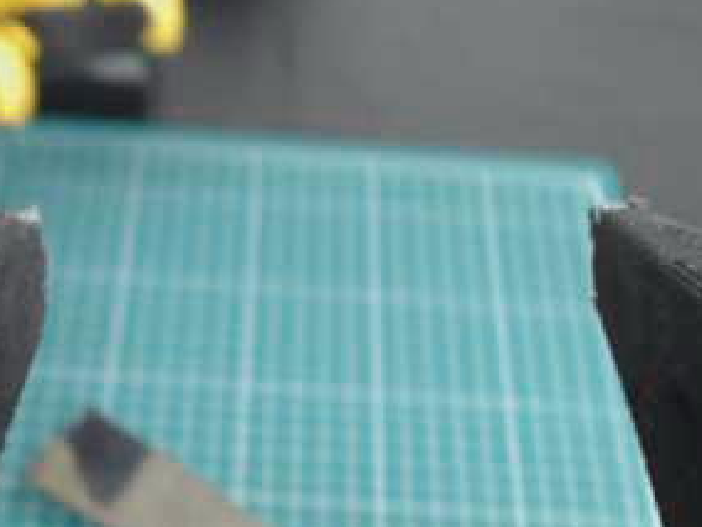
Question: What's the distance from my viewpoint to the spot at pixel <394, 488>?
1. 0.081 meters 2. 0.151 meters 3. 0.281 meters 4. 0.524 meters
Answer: 4

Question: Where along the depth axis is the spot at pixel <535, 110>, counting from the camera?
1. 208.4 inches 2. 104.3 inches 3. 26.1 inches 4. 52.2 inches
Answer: 3

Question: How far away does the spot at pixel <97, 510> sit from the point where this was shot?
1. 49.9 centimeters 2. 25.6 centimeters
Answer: 1

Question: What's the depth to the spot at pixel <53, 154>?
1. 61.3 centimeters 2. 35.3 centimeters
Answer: 1

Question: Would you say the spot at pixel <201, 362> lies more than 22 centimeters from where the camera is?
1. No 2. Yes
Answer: 2

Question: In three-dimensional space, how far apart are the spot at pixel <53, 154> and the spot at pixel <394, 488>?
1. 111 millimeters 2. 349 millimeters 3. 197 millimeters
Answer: 3

